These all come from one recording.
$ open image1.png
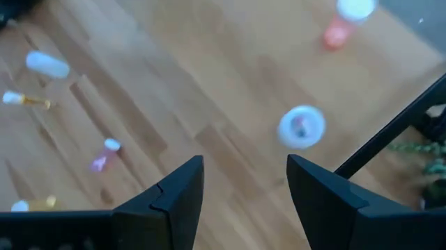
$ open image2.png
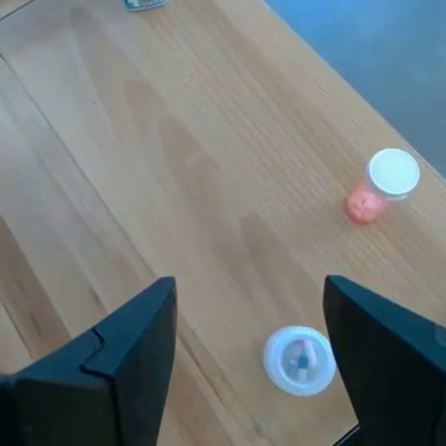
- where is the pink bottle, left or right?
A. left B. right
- B.
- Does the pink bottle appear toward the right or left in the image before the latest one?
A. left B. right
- A.
